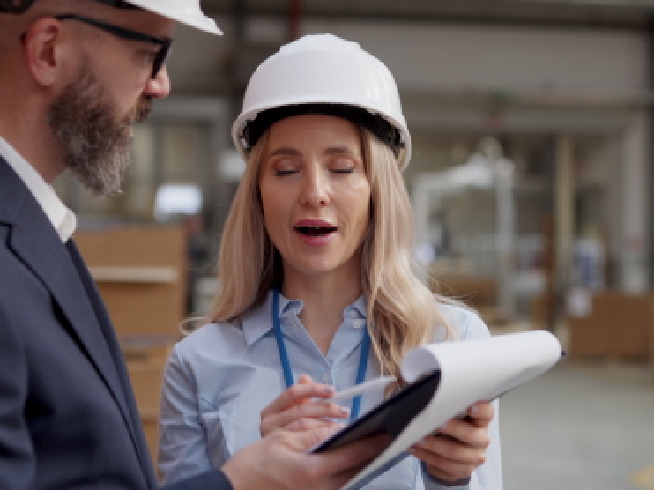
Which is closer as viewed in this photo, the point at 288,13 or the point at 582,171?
the point at 288,13

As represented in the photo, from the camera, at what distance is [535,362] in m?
1.32

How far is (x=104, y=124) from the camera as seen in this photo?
122cm

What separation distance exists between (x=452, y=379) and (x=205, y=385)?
796 mm

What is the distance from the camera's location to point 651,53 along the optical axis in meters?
13.3

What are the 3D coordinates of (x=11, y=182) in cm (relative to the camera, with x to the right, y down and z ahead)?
(-41, -8, 117)

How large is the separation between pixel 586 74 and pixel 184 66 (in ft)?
19.0

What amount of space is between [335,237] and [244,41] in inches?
422

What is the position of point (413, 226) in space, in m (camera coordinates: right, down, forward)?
(0.19, -0.04, 1.94)

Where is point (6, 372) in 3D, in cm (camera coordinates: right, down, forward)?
(-36, 14, 101)

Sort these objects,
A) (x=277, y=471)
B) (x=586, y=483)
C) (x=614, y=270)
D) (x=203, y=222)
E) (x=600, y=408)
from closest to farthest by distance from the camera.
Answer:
(x=277, y=471) < (x=586, y=483) < (x=600, y=408) < (x=203, y=222) < (x=614, y=270)

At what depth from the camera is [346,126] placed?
5.91ft

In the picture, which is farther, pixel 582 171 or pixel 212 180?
pixel 582 171

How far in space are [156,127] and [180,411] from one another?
44.6 feet

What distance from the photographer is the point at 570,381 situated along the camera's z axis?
1097cm

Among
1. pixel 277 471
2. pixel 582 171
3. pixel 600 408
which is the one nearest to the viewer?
pixel 277 471

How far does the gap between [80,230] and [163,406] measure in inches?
95.3

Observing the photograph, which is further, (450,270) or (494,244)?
(494,244)

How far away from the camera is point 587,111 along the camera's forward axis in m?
13.4

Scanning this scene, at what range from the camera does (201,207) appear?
1245cm

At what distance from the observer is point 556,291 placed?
13394mm

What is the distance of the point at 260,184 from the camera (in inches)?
74.0

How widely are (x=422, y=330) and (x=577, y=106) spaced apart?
12.3m
